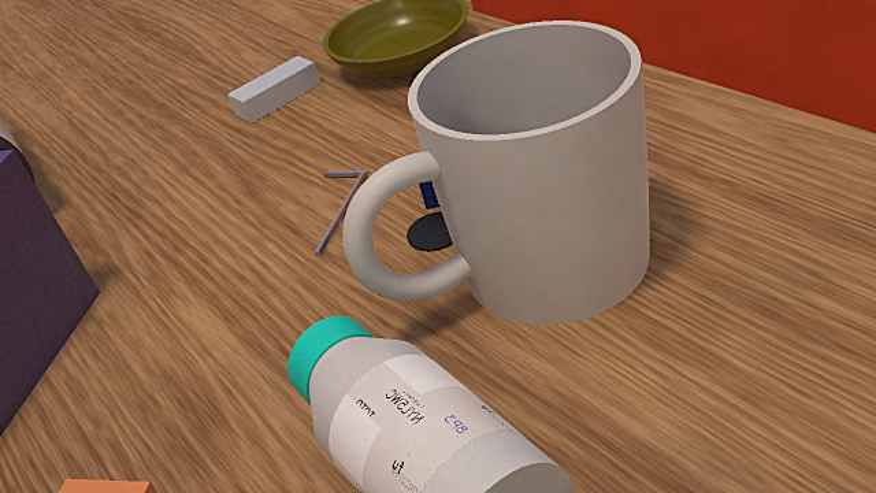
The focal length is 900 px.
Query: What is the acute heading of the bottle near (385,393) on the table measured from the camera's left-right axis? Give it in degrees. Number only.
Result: 54
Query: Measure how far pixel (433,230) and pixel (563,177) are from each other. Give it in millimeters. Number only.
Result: 108
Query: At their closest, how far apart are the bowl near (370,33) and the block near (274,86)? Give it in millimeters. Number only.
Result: 9
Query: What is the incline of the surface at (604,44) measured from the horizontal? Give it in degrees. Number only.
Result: 89
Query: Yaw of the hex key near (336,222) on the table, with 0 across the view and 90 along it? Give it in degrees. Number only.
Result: 73
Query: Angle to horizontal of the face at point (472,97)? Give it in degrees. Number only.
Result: 88
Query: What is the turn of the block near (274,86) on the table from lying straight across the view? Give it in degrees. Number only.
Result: 40
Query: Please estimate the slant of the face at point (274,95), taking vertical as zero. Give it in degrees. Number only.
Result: 1
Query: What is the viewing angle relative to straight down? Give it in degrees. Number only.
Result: 53
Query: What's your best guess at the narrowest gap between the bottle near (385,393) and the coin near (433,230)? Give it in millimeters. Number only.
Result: 70
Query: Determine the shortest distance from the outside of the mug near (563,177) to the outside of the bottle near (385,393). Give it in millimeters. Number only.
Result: 12
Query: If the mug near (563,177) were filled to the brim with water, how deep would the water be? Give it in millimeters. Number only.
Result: 74
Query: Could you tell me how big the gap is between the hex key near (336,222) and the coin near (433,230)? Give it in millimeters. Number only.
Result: 35
